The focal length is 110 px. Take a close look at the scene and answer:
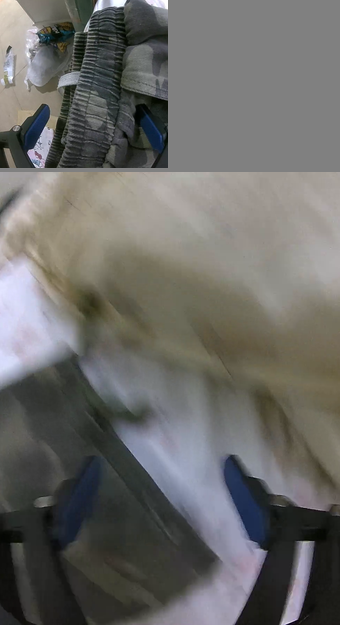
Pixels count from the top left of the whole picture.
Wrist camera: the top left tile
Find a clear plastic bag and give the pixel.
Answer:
[45, 70]

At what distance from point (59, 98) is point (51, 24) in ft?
1.37

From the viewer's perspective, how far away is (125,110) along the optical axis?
0.08 m

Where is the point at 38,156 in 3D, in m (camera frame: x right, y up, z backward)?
(-0.234, -0.362, -0.423)

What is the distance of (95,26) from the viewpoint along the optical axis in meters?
0.09

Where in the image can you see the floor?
(2,35)

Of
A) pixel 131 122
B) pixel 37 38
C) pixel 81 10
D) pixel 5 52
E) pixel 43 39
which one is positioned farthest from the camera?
pixel 5 52

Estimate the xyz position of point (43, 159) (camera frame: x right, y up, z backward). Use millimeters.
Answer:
(-202, -367, -416)

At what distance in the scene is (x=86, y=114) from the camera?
7.9cm

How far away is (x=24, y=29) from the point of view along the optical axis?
75.1cm

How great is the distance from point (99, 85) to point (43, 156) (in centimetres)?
52.9

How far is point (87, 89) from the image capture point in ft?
0.27

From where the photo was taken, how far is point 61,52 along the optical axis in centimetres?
53.9

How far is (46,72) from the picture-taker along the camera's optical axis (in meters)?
0.55

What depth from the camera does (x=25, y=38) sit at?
2.367 ft

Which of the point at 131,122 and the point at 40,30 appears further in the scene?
the point at 40,30

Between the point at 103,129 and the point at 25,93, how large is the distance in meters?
0.68

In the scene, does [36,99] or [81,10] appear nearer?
[81,10]

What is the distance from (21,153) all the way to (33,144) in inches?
1.07
